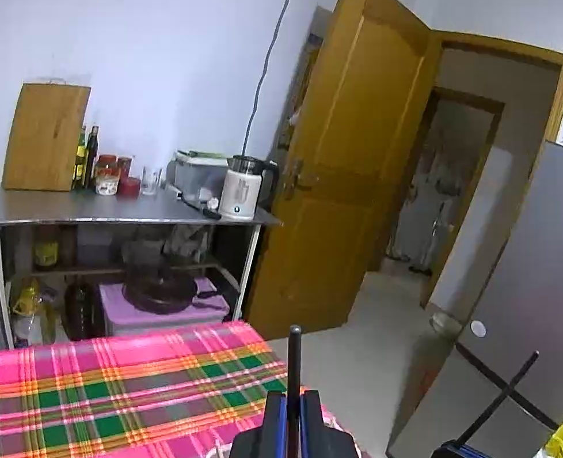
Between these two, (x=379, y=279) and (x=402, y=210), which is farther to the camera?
(x=402, y=210)

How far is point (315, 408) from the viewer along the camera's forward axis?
0.100 meters

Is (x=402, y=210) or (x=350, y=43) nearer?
(x=350, y=43)

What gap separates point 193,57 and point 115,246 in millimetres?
928

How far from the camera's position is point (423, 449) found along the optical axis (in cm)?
112.0

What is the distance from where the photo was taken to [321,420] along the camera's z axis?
9.3cm

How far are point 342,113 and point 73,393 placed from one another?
1522 mm

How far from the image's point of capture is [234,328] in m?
0.711

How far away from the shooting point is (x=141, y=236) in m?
1.536

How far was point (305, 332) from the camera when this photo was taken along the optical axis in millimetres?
2055

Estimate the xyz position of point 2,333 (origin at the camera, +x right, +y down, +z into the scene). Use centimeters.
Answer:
(-102.3, 30.4, 95.1)

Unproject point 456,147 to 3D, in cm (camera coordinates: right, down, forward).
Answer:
(178.5, -93.8, 333.2)

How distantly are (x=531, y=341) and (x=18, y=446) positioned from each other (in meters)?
1.259

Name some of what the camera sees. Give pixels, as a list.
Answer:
- black chopstick (294, 367)

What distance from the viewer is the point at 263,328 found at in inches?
71.93

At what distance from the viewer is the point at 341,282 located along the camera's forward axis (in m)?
2.081

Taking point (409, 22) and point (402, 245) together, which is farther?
point (402, 245)

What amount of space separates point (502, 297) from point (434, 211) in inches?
124.27
